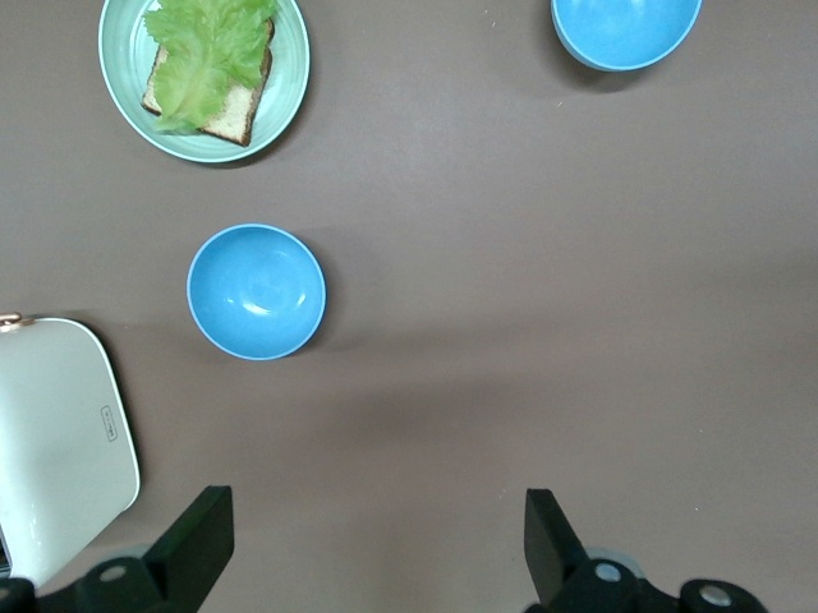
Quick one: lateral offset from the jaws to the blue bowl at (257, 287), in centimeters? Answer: Something like 15.3 cm left.
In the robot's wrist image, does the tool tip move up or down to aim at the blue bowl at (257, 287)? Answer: That's a move up.
